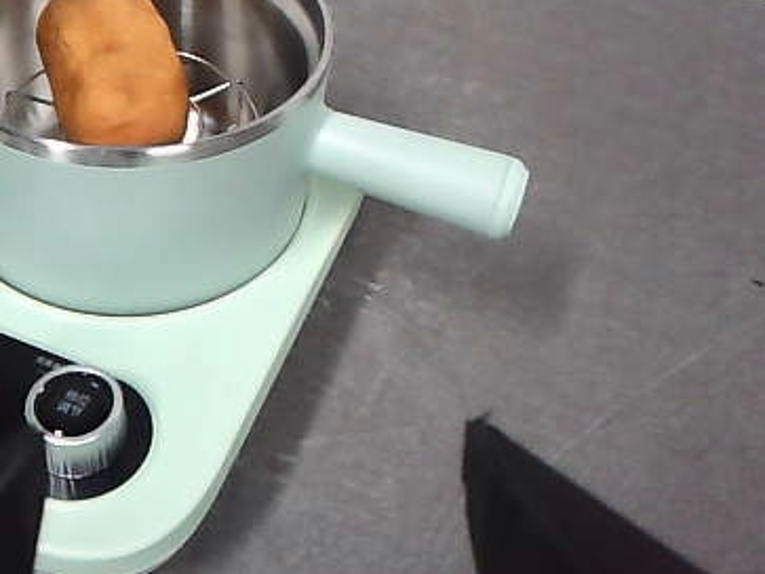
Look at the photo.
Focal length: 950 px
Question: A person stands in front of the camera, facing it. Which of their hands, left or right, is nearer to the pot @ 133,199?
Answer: Right

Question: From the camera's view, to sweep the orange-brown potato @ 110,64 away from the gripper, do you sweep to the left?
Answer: Yes

